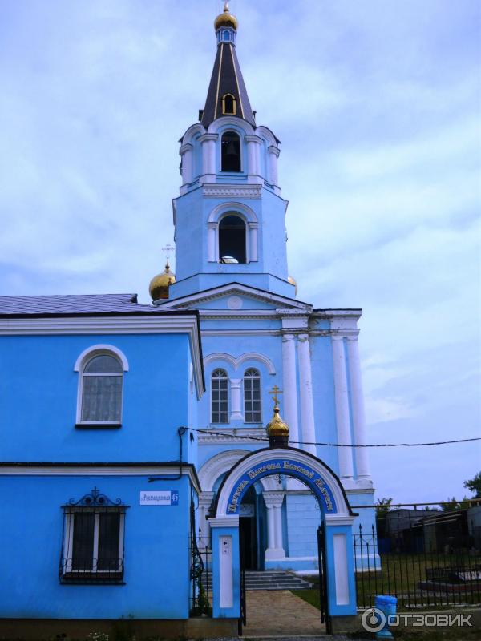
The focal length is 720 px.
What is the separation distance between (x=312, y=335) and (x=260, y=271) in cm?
285

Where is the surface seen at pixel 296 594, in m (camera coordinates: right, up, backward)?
(1.27, -6.26, -16.47)

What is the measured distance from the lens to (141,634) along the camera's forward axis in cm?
1074

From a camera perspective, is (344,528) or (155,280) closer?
(344,528)

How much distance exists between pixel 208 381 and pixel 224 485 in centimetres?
1157

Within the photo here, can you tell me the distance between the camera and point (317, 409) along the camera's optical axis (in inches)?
922

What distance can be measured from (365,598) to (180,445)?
5.64m

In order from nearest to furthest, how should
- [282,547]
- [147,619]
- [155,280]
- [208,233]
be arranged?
1. [147,619]
2. [282,547]
3. [208,233]
4. [155,280]

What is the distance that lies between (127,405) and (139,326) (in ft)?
4.40

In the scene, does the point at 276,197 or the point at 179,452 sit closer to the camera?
the point at 179,452

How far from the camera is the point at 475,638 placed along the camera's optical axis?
418 inches

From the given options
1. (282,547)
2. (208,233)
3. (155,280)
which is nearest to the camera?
(282,547)

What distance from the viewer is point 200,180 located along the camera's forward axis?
25.8 metres

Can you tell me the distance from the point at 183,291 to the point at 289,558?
31.4ft

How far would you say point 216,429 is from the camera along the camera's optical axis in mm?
22312

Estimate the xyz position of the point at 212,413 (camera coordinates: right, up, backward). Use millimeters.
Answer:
(-868, -2931, -22688)

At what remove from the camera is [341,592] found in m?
11.3

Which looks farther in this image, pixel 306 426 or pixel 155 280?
pixel 155 280

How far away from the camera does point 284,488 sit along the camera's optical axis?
21.8 m

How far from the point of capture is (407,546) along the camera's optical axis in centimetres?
1677

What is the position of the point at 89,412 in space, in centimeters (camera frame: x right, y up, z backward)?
(-251, -153, -1202)

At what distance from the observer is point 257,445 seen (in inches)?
868

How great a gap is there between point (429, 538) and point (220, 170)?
46.7 ft
